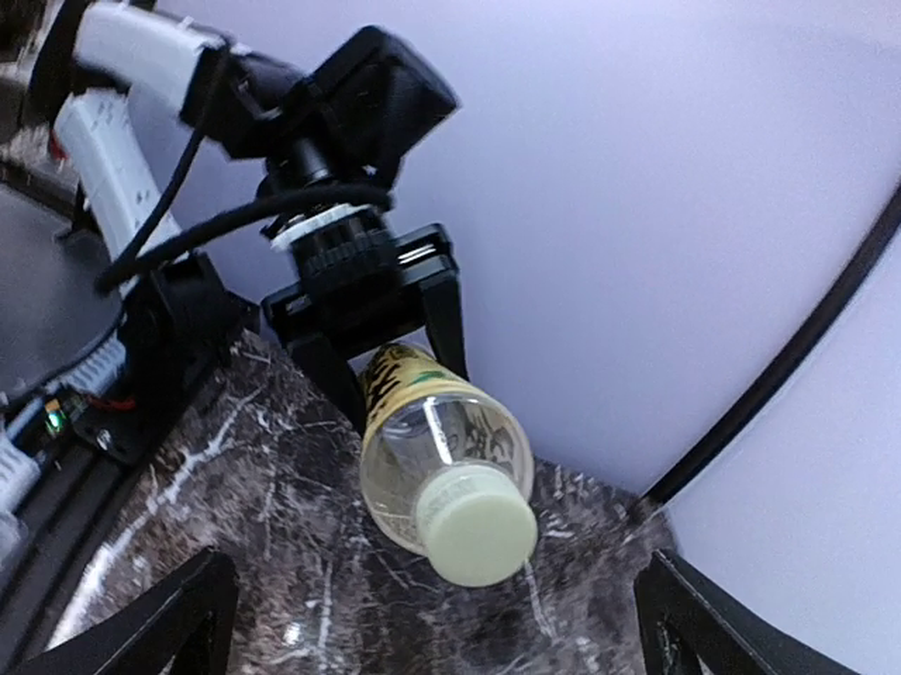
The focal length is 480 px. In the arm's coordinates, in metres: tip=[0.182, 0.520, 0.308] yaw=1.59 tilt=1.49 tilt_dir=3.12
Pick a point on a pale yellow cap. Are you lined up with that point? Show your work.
Pale yellow cap: at (476, 526)
Going straight down, the gripper lands: below the picture
Gap right in the picture ≈ 0.010 m
Gap up in the picture ≈ 0.019 m
Picture right, in the arm's axes = (cos(yaw), sin(yaw)) = (cos(1.59), sin(1.59)) = (-0.019, 1.000)
Picture up, in the arm's axes = (-sin(yaw), cos(yaw)) = (-1.000, -0.019)
Move = gap right × picture right + gap up × picture up = 0.010 × (-0.019, 1.000) + 0.019 × (-1.000, -0.019) = (-0.019, 0.010) m
New position = tip + move = (0.182, 0.520) + (-0.019, 0.010) = (0.163, 0.530) m
Length of the move = √((-0.019)² + 0.010²) = 0.021 m
Lined up (within 0.02 m)? 0.021 ≥ 0.02, so no
